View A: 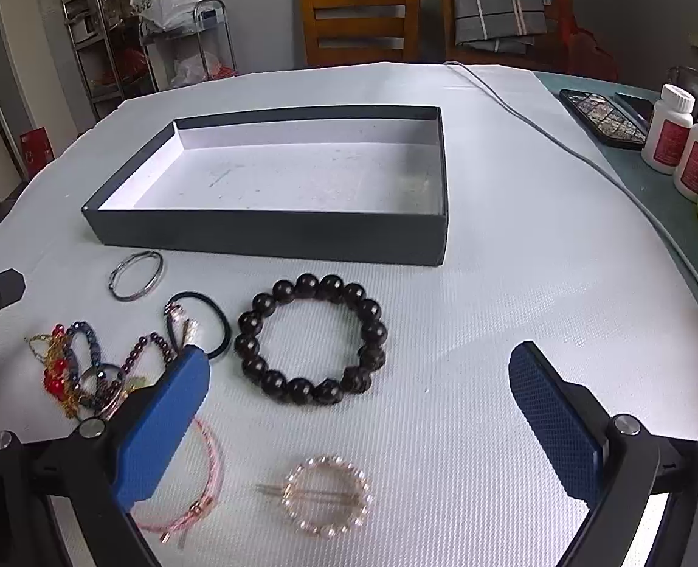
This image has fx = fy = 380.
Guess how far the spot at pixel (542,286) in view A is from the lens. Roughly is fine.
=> 214mm
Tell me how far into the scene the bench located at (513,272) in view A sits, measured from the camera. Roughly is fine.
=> 224mm
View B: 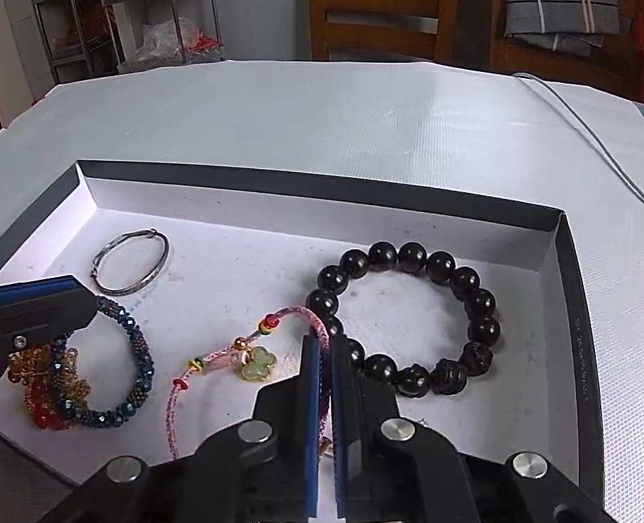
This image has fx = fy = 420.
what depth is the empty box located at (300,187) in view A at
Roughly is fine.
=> 305mm
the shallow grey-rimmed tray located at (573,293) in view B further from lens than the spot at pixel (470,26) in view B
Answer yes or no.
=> No
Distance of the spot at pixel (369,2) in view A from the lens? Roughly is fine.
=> 956mm
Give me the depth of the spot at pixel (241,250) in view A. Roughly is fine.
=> 254mm
